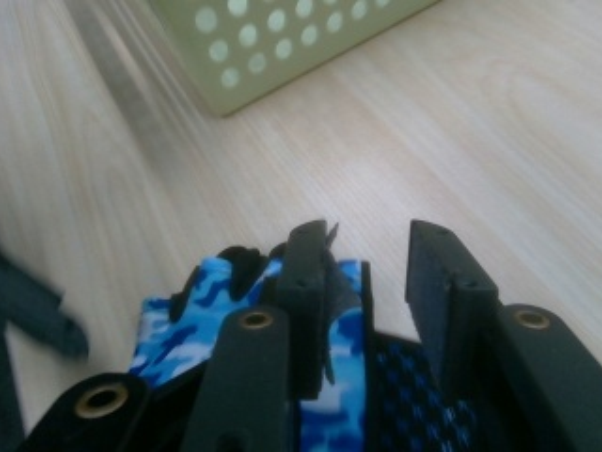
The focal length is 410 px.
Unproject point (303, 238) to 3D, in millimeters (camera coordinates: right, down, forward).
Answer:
(1, 3, 91)

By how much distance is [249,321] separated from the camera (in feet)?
0.230

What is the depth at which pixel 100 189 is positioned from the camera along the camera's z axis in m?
0.208

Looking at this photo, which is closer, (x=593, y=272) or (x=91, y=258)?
(x=593, y=272)

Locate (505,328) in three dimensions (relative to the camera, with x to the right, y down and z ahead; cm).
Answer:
(3.3, 1.7, 6.4)

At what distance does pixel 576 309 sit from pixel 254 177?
143 millimetres

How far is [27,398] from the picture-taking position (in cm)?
16.4

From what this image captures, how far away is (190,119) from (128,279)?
89 millimetres

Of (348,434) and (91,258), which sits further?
(91,258)

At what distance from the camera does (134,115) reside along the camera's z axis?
22.9 cm

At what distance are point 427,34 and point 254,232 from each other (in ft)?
0.476

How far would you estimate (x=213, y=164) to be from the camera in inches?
7.97

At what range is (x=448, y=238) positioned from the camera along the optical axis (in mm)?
87

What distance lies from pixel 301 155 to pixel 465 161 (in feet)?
0.247

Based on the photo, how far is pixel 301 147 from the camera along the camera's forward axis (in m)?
0.198

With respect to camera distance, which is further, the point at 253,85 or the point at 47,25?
the point at 47,25

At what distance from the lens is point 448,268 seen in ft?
0.247
